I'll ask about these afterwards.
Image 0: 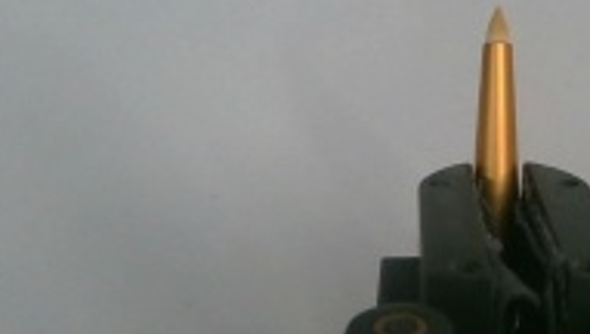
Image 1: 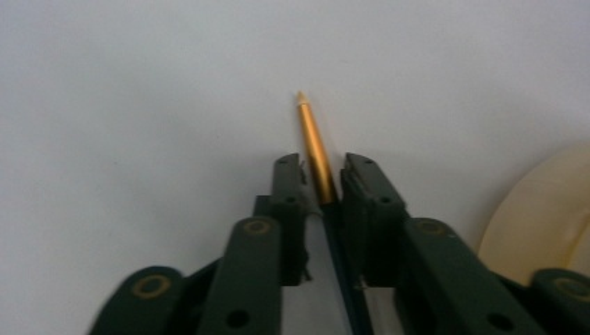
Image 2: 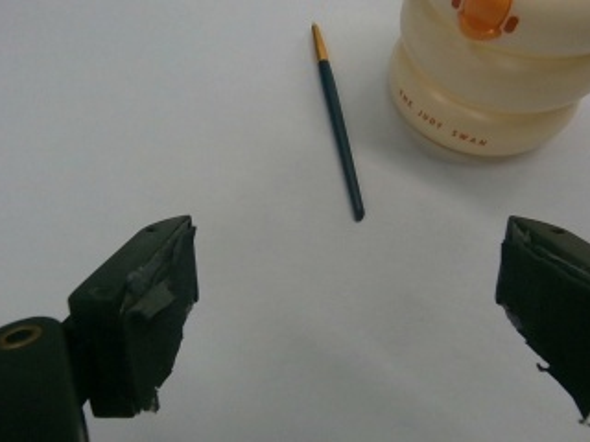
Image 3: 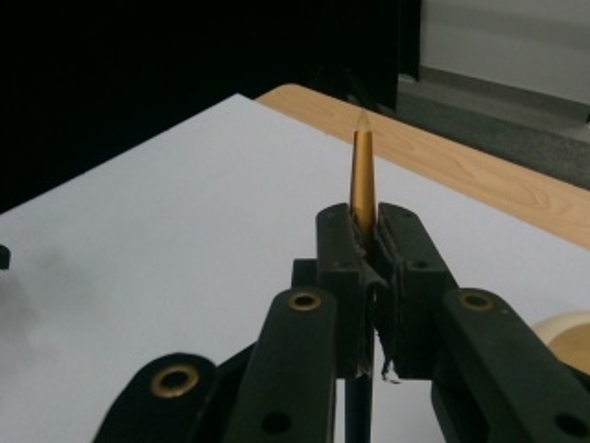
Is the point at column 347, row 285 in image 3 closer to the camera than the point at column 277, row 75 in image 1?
yes

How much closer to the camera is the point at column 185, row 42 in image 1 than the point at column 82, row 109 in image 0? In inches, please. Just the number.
2.9

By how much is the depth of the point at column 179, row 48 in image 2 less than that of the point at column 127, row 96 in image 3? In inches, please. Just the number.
30.9

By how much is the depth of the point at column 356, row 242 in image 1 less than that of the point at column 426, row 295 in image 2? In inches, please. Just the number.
4.1

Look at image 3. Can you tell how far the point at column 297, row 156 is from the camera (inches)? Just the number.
18.9

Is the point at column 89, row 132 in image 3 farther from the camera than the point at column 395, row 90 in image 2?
yes

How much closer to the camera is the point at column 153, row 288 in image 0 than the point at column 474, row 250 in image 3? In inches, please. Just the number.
6.4

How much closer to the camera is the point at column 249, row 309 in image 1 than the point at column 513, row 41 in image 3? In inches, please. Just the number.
56.0

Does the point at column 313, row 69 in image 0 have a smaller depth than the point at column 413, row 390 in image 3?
yes

